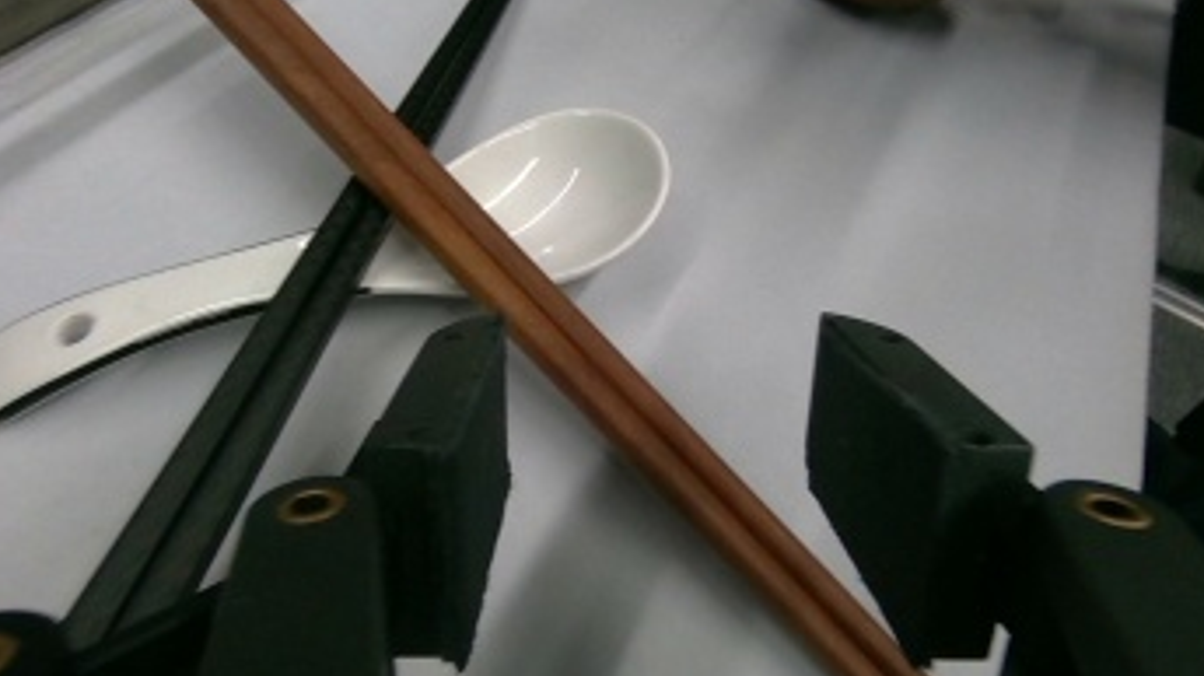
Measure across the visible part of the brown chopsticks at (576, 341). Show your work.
Physical size: about 1.2 cm
Edge pixels: (543, 373), (594, 325)
Size in the image = sqrt((594 - 543)^2 + (373 - 325)^2) = 70 px
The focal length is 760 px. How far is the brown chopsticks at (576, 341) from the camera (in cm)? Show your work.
Depth = focal length * physical size / size in the image = 760 * 1.2 / 70 = 13.0 cm
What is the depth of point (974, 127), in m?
0.226
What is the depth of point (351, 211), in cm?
14.6
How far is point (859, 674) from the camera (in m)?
0.127
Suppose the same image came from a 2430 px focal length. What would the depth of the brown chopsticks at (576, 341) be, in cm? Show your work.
Depth = focal length * physical size / size in the image = 2430 * 1.2 / 70 = 41.7 cm
